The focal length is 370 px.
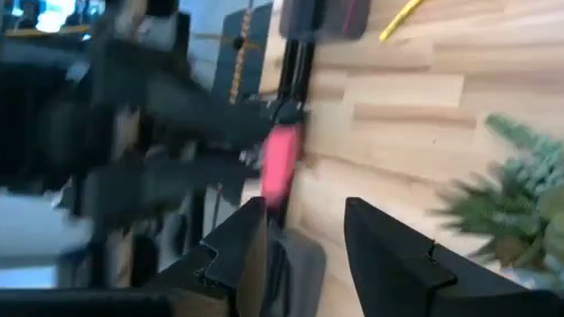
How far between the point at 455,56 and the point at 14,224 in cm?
445.6

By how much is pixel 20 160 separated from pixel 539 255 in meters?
0.341

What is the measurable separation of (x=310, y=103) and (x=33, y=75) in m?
0.565

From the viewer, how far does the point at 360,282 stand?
94 mm

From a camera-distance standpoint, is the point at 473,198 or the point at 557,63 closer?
the point at 473,198

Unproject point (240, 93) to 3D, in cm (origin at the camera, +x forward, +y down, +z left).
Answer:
(249.2, -44.5, 28.2)

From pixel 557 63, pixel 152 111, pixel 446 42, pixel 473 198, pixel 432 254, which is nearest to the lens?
pixel 432 254

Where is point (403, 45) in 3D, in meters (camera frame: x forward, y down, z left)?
(0.521, -0.161, -0.173)

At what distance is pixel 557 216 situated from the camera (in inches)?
11.22

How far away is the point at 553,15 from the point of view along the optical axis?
0.370m

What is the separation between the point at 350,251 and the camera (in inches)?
4.01

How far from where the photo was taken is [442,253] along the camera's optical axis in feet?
0.239

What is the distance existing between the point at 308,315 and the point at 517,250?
404 millimetres

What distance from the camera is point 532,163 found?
333 millimetres

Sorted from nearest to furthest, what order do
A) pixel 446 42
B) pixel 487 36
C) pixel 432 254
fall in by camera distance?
1. pixel 432 254
2. pixel 487 36
3. pixel 446 42

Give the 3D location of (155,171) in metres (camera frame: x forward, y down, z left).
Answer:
(0.155, 0.005, 0.054)

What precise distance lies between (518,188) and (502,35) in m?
0.198

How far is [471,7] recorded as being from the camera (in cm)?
44.3

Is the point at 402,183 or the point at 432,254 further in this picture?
the point at 402,183

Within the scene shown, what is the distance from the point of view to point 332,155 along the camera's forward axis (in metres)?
0.626

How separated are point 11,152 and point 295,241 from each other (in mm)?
490

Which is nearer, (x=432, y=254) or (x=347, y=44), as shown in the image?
(x=432, y=254)

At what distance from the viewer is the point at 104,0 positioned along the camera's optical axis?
167mm
